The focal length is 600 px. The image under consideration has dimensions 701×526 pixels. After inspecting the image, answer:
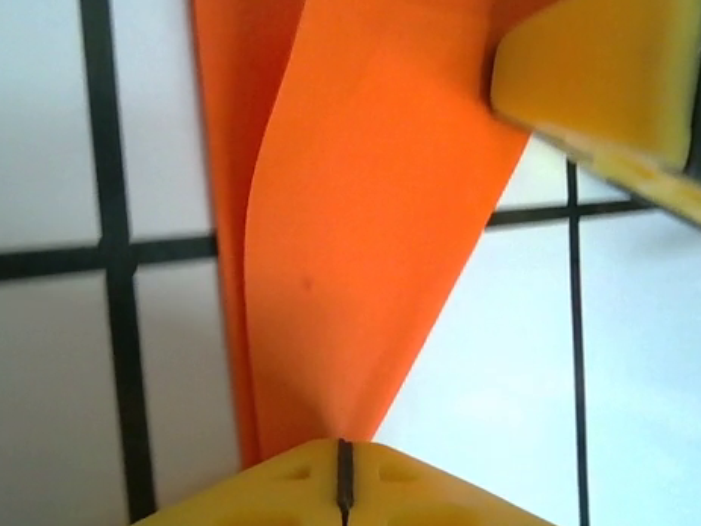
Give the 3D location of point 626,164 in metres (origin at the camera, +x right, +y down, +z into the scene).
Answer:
(0.048, -0.017, 0.104)

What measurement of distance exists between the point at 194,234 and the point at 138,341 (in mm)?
16

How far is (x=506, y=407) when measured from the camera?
0.405 ft

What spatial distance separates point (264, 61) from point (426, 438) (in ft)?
0.23

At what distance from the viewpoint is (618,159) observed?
0.10 metres

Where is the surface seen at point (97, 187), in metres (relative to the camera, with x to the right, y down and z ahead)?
(-0.032, -0.010, 0.074)

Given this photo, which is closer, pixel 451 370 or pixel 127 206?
pixel 127 206

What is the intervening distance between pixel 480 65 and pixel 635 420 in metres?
0.10

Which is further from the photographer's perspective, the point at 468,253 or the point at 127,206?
the point at 468,253

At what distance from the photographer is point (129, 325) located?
77 millimetres

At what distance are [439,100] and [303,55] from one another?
0.03 meters

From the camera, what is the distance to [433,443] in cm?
11.1

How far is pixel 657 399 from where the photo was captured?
0.16m

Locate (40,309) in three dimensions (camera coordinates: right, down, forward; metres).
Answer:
(-0.037, 0.006, 0.071)

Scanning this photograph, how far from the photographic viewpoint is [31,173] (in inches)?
2.75

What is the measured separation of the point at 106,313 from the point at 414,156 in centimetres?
5.8

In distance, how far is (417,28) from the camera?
0.10 metres

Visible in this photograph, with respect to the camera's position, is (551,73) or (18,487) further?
(551,73)

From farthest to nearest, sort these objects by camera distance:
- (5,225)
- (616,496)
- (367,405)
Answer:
1. (616,496)
2. (367,405)
3. (5,225)

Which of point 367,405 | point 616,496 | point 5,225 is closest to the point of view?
point 5,225

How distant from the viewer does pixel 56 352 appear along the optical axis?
0.07 metres

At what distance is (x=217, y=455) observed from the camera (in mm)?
86

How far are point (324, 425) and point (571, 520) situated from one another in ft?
0.25
